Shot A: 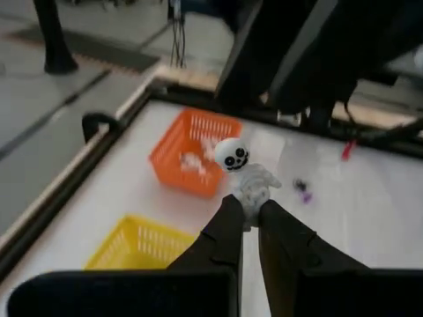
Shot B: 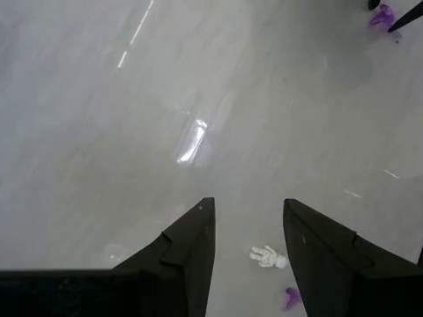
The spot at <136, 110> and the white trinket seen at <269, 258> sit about 175 millimeters from each other.
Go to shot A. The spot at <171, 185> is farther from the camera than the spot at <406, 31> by 355 millimeters.
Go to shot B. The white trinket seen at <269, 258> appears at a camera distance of 259 millimeters.
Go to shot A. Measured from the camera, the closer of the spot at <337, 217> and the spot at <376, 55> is the spot at <376, 55>.
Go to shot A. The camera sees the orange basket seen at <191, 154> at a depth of 491 millimeters.
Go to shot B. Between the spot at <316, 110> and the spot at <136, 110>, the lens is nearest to the spot at <136, 110>.
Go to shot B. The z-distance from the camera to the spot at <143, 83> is 233 millimeters.
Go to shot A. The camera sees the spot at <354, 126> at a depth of 603 millimeters.
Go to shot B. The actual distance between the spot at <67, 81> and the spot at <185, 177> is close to 116 millimeters.
